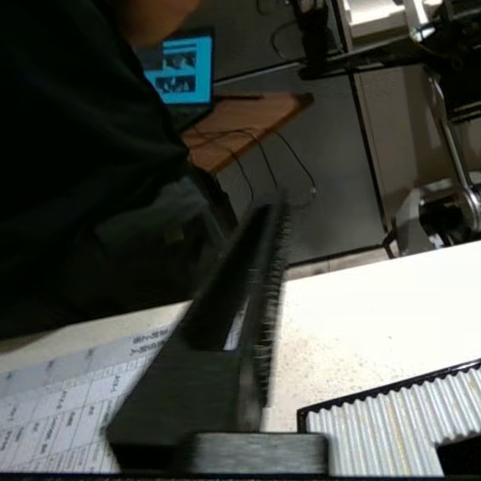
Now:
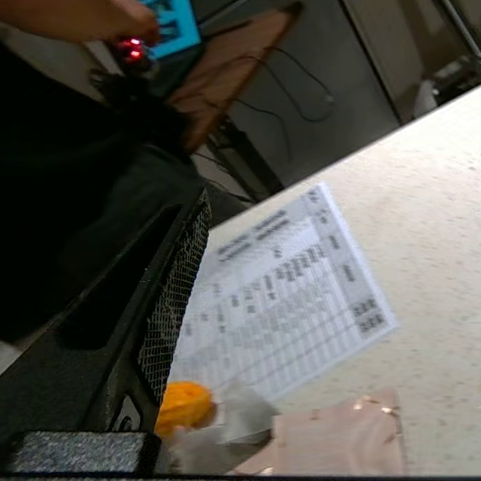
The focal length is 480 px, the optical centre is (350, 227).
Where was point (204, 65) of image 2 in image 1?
[206, 125]
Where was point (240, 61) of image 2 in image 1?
[238, 134]
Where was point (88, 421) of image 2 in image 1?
on the gripper
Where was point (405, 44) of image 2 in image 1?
[406, 149]
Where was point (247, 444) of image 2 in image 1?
out of view
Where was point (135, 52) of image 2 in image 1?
hidden
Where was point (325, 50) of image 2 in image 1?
[330, 134]
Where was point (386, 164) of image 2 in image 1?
[317, 303]
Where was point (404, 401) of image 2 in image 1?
out of view
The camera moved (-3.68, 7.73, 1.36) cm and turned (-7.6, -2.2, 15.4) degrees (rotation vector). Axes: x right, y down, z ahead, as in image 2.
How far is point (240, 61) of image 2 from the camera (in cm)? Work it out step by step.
Match in image 1: (238, 134)
Lens distortion: small
With the camera's turn undone = (238, 134) rotated by (7.6, 2.2, -15.4) degrees = (224, 100)
Disparity in y = 100 - 61 = 39 px
Pixels from centre = 100 - 227 = -127 px
Depth = (focal length × move down - pixels from centre × move ahead) / disparity = (480 × 7.73 - (-127) × 1.36) / 39 = (3710.4 - (-172.72)) / 39 = 3883.12 / 39 = 99.6 cm
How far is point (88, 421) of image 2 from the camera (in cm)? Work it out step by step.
Match in image 1: it moves with the camera, so can't triangulate
Depth by eye ≈ 6.7 cm
